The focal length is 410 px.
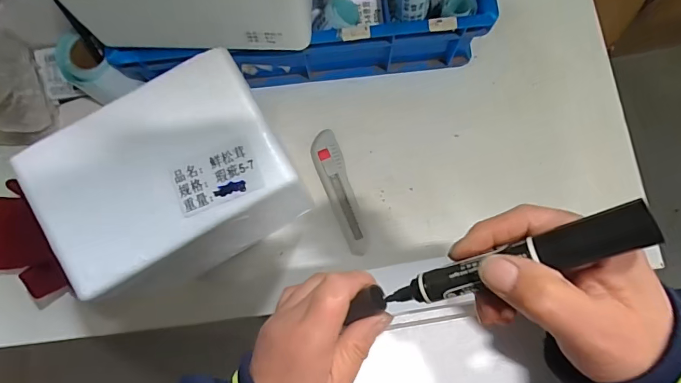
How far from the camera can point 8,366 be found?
4.135ft

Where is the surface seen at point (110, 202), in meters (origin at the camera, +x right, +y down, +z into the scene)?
(-0.162, 0.008, 0.292)

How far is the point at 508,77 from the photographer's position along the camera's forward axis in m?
0.537

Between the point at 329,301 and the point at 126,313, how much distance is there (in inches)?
14.82

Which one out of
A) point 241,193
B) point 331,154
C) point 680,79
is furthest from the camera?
point 680,79

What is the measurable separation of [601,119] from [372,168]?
0.962 feet

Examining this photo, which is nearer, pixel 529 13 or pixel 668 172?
pixel 529 13

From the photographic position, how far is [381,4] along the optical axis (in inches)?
20.08

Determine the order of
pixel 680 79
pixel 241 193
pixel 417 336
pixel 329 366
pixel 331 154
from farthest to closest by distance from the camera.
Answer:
pixel 680 79 → pixel 331 154 → pixel 241 193 → pixel 417 336 → pixel 329 366

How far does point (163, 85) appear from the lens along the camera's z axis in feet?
0.982

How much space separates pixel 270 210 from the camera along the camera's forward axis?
1.654ft

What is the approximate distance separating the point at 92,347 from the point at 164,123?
1.450 m

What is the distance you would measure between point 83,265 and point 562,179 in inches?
20.20

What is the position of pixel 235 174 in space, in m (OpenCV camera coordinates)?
(-0.075, -0.012, 0.296)

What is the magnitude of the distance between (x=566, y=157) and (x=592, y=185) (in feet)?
0.151

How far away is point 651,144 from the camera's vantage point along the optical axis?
51.35 inches

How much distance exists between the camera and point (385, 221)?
51.6 centimetres

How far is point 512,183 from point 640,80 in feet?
3.539

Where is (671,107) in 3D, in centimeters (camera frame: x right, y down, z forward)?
(100.1, -25.5, 125.0)

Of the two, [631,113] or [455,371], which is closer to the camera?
[455,371]

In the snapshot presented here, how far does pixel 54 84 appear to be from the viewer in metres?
0.554

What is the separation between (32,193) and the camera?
294 millimetres

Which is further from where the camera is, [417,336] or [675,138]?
[675,138]
